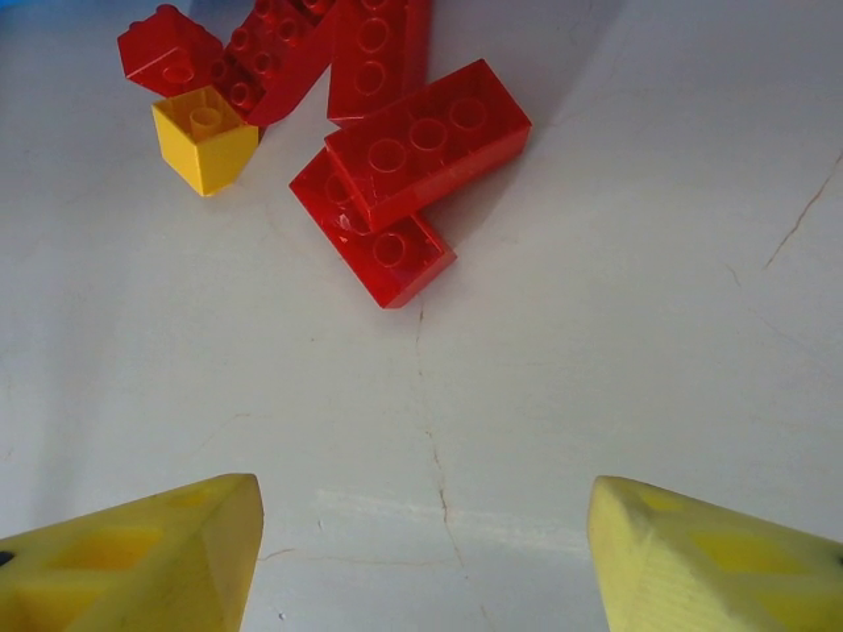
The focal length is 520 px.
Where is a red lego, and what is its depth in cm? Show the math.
Pixel: (397, 260)
Edge pixels: (309, 164), (423, 286)
Apparent size = √((423 − 309)² + (286 − 164)²) = 167 px
Physical size ≈ 6.5 cm
Distance = focal length × physical size / apparent size = 520 × 6.5 / 167 = 20.2 cm
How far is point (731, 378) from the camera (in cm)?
17.3
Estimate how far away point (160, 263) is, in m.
0.256
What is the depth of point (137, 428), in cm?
26.3
